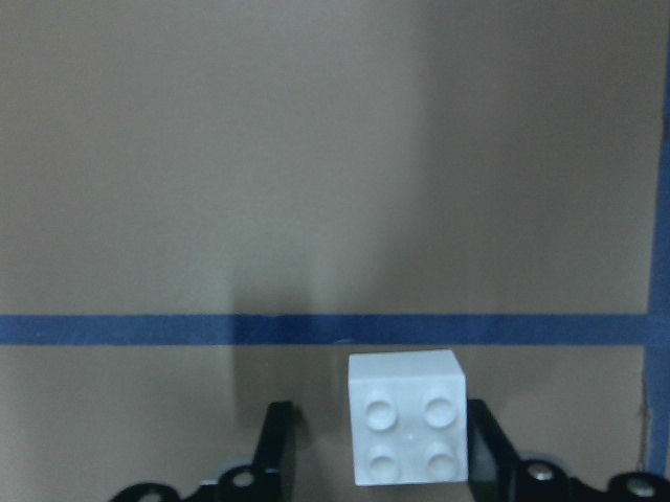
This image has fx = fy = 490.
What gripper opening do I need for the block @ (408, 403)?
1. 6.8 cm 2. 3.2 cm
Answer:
2.
